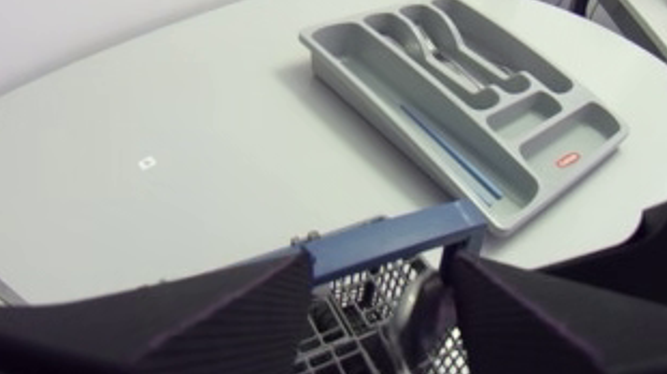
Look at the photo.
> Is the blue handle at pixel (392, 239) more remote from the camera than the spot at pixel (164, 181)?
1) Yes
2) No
2
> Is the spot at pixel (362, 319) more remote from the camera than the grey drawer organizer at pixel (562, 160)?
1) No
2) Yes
1
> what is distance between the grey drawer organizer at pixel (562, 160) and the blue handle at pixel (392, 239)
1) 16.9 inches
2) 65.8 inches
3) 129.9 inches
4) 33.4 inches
1
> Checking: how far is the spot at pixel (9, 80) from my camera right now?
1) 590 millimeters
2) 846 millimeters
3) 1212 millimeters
1
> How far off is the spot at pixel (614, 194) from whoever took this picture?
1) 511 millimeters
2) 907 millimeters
1
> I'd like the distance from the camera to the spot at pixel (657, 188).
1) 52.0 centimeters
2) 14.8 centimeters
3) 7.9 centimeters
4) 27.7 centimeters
1
